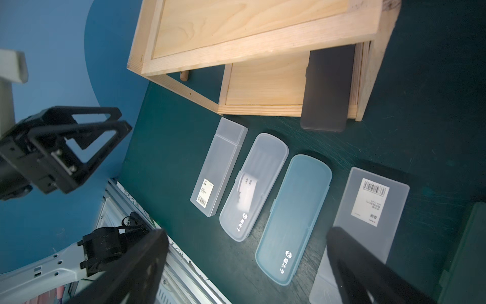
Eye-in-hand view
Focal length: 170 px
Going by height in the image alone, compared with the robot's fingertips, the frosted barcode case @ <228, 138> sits higher.
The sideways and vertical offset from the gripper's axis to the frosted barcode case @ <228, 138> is 36 millimetres to the left and 82 millimetres down.
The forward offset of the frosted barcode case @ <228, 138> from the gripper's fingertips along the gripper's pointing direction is 306 millimetres.
